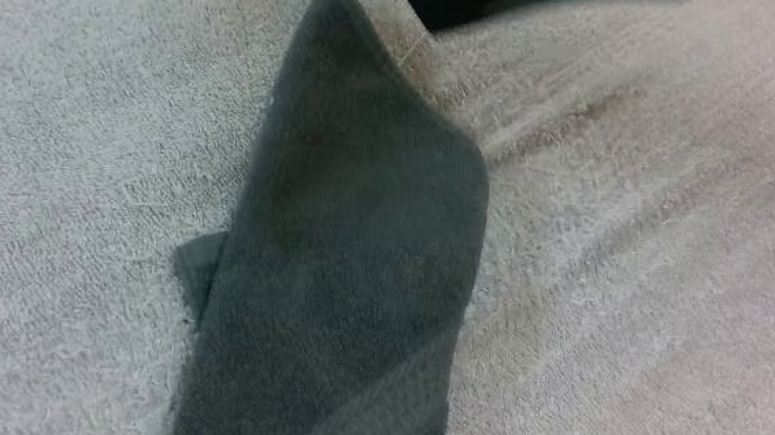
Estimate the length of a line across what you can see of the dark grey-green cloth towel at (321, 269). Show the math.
Physical span ≈ 12.3 cm
Edges: (202, 246), (466, 297)
Span in pixels = √((466 − 202)² + (297 − 246)²) = 269 px
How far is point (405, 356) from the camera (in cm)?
36.7
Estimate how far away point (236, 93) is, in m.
0.40
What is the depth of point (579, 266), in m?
0.42
